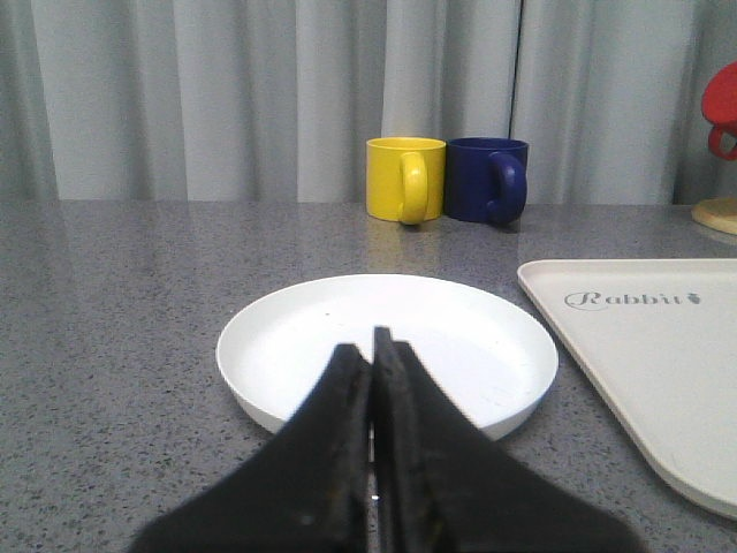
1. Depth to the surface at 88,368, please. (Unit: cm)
roughly 32.2 cm
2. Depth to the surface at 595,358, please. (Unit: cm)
roughly 33.1 cm
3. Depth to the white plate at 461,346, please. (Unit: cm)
roughly 34.2 cm
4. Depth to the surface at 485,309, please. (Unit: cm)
roughly 36.4 cm
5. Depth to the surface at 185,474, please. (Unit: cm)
roughly 24.0 cm
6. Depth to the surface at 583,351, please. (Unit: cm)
roughly 33.9 cm
